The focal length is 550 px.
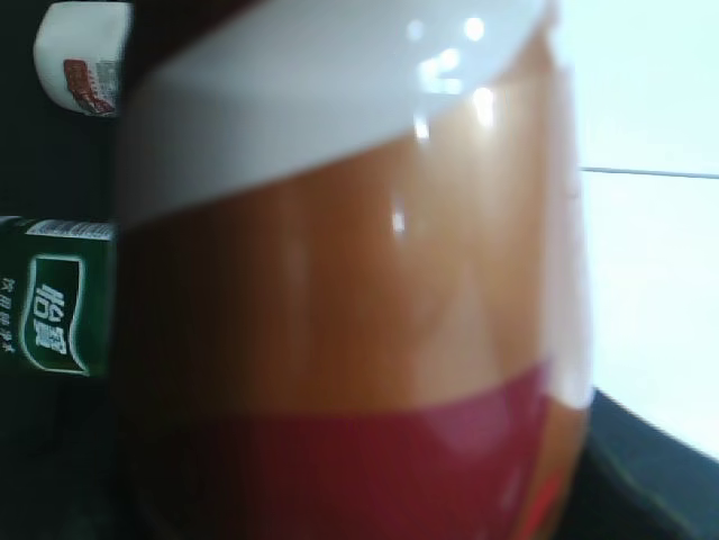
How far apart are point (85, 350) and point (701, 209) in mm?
335

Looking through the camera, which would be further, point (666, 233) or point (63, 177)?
point (666, 233)

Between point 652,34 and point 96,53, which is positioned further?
point 652,34

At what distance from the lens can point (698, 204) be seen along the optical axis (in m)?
0.33

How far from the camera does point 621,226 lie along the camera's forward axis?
1.120ft

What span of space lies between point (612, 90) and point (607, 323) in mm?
144

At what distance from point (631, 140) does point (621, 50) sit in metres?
0.06

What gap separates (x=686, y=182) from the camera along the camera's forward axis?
1.096 ft

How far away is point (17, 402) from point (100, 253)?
0.10 metres

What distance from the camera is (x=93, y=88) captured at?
20.0 centimetres

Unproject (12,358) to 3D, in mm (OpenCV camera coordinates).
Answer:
(-91, 28, 145)

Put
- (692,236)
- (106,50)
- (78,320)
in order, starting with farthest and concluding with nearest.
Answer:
(692,236)
(106,50)
(78,320)

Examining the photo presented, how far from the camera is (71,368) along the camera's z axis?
0.481 feet

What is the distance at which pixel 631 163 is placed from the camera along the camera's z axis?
0.34 m

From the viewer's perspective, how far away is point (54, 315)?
0.468 ft

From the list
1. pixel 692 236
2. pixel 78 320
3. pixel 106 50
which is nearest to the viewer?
pixel 78 320

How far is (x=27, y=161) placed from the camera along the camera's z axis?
8.24 inches

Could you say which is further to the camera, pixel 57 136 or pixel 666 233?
pixel 666 233

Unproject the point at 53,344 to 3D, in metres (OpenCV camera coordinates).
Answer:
(-0.080, 0.025, 0.144)

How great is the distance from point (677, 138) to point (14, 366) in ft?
1.16

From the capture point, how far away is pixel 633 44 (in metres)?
0.34

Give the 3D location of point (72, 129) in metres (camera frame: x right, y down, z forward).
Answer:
(-0.121, -0.050, 0.232)

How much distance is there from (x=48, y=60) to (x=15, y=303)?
0.10 meters
